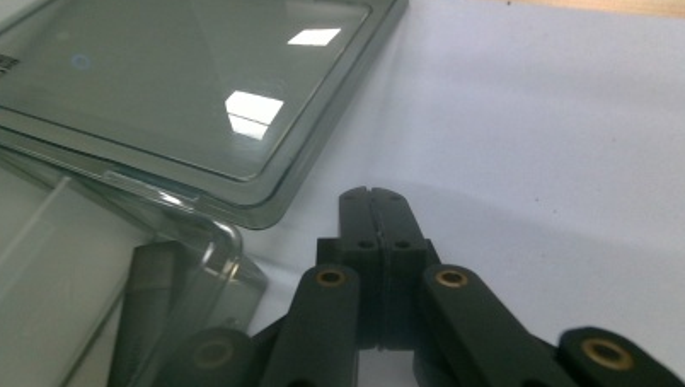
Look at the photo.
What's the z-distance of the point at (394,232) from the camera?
Roughly 0.083 m.
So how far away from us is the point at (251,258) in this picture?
Roughly 0.121 m.
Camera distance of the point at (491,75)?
Roughly 0.143 m.
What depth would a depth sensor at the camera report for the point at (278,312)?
Roughly 0.113 m.
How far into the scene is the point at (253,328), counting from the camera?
Roughly 0.107 m.
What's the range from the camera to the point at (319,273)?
Roughly 0.073 m.
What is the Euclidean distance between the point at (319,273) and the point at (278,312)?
Roughly 0.048 m.
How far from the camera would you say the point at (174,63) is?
Roughly 0.165 m.
